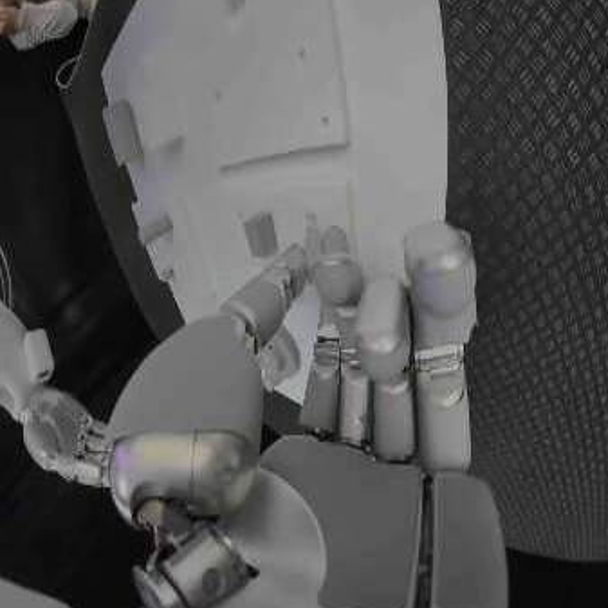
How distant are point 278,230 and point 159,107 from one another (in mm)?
138

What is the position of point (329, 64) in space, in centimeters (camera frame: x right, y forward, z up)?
(1.3, 9.7, 9.2)

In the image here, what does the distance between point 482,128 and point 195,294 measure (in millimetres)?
333

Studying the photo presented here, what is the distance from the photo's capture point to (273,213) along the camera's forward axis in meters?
0.161

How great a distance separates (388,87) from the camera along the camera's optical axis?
3.74 inches

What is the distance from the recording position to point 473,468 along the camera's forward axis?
178 mm

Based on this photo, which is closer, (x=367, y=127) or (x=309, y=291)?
(x=367, y=127)

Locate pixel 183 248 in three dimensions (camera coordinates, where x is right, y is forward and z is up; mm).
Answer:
(-135, 254, 50)

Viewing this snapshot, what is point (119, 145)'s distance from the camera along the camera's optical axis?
0.204 m

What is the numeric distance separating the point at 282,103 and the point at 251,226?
0.207 ft

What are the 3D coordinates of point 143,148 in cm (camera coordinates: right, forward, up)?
(-18.5, 22.7, 14.5)

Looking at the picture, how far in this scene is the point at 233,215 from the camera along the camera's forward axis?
0.185 m

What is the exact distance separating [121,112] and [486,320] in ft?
1.188

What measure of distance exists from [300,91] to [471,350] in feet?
0.526

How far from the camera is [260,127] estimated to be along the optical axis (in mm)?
134

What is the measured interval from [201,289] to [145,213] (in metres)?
0.122

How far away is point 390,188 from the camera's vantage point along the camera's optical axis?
12.0 cm

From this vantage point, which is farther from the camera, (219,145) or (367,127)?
(219,145)

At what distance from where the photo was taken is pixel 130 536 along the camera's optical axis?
44.3cm

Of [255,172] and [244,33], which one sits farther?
[255,172]

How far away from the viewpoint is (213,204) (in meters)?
0.204
